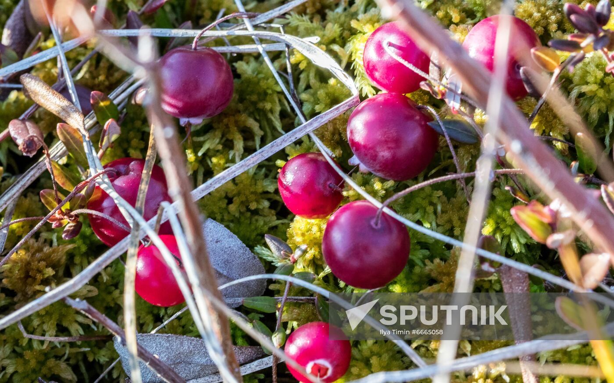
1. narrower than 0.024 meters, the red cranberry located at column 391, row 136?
Yes
